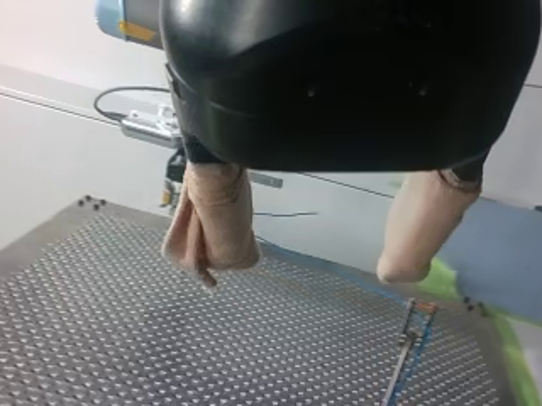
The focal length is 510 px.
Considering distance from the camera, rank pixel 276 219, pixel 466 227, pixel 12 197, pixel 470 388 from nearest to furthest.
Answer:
pixel 470 388 < pixel 466 227 < pixel 276 219 < pixel 12 197

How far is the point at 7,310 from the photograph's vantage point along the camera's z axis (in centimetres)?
67.9

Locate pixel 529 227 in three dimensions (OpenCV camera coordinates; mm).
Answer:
(684, 65, 1339)

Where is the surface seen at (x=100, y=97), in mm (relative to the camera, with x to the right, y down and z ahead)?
(-503, -313, 1562)

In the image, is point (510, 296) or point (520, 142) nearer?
point (510, 296)

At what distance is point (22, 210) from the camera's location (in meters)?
1.567

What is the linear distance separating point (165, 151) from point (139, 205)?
18.3cm

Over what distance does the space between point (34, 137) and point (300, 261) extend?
91.6cm

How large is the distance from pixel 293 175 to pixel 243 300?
0.632 meters

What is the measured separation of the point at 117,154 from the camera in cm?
145.3

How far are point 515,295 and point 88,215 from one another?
868 mm

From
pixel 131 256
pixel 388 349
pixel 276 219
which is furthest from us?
pixel 276 219

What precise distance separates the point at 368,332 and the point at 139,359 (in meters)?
0.358

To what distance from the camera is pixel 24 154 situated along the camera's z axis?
1.500 m

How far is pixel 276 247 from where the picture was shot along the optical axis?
3.328ft

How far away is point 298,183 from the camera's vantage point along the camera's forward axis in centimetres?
139.8

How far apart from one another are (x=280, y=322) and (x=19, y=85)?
1.138 metres

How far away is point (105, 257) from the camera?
0.846m

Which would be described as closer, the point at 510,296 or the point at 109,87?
the point at 510,296

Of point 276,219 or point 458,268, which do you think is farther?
point 276,219

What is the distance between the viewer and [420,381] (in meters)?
0.721

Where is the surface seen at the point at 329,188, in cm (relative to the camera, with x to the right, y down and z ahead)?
(15.8, -3.9, 138.7)

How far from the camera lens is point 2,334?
638 millimetres
